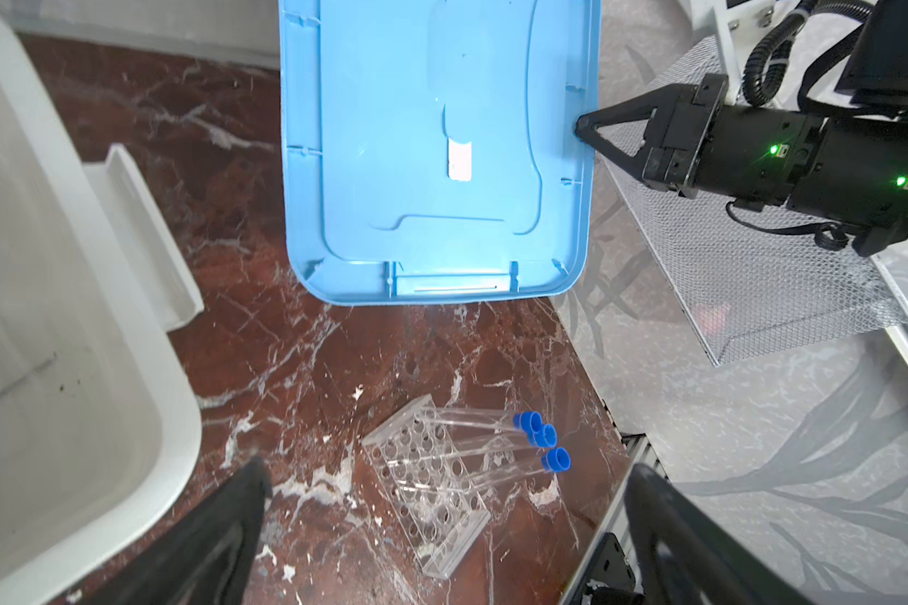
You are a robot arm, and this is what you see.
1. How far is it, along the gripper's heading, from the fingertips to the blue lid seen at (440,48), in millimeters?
247 millimeters
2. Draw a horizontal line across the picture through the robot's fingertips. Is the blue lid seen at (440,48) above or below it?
Above
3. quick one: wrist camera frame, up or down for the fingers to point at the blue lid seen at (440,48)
Up
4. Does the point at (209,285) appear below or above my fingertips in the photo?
Above
